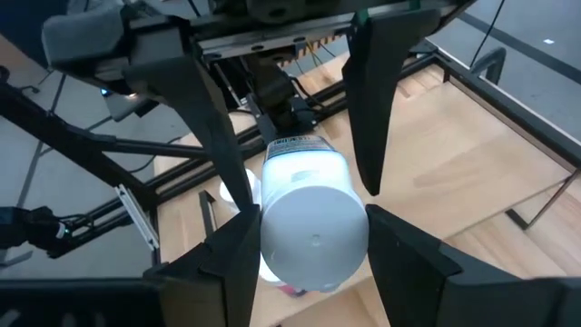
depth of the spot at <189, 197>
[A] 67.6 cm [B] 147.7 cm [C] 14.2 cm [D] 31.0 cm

[A] 67.6 cm

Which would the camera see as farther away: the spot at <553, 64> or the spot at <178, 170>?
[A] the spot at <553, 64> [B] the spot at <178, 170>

[A] the spot at <553, 64>

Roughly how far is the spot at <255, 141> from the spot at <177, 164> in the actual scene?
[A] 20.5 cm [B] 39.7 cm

[A] 20.5 cm

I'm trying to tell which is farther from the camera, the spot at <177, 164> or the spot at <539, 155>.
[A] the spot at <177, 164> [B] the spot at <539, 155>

[A] the spot at <177, 164>

